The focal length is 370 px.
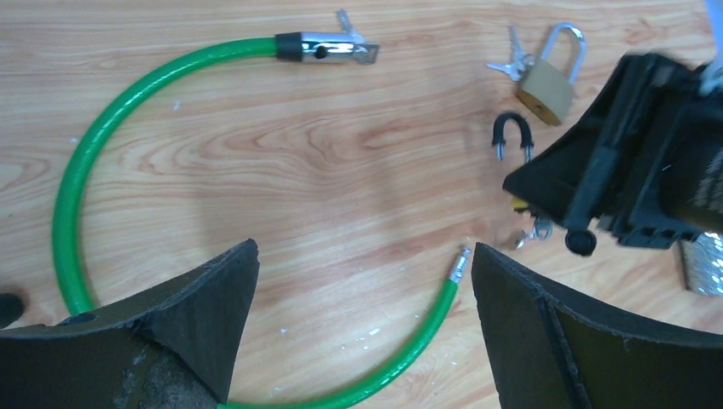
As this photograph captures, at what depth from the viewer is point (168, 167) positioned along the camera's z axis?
248 millimetres

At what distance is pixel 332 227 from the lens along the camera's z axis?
284 millimetres

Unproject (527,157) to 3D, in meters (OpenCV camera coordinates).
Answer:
(0.123, -0.039, 0.284)

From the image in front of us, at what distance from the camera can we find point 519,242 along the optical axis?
340 mm

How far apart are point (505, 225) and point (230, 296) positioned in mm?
282

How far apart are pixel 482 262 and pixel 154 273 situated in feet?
0.687

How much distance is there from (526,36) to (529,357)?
1.227 ft

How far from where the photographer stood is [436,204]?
1.045 feet

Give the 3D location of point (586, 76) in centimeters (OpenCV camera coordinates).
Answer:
(24.0, -14.5, 40.2)

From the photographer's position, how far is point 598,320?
76 mm

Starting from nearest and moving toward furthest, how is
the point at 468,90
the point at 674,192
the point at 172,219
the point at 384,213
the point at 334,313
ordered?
the point at 674,192 < the point at 172,219 < the point at 334,313 < the point at 384,213 < the point at 468,90

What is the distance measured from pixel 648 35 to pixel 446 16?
295 mm

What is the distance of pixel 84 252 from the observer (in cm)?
22.6

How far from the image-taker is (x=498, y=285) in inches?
4.68

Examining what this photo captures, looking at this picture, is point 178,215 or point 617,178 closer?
point 617,178

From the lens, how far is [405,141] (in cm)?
31.4

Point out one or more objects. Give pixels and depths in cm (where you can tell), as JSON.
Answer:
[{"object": "brass padlock", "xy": [547, 86], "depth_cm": 35.8}, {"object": "green cable lock", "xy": [85, 161]}]

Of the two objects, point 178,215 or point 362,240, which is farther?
point 362,240
